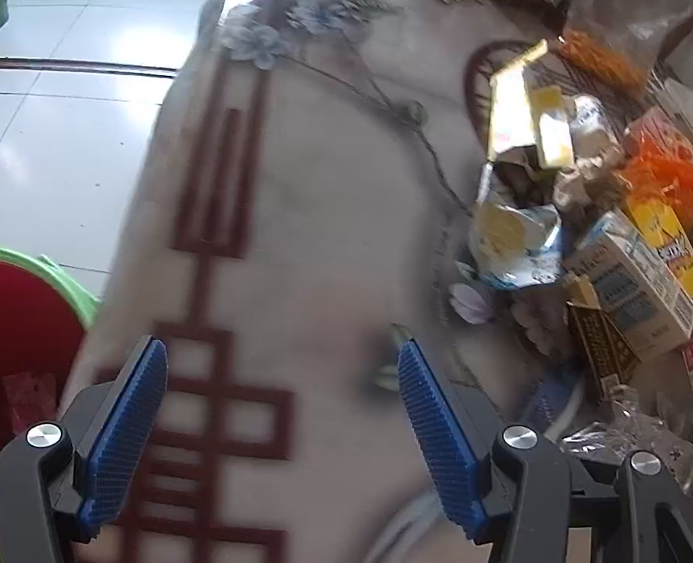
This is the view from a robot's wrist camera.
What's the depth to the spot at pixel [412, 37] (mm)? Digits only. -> 430
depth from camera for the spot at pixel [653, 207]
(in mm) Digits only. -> 343
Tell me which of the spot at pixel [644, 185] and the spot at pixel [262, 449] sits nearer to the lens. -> spot at pixel [262, 449]
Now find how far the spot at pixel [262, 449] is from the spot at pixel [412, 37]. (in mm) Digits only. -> 413
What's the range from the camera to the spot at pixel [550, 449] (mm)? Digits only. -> 77
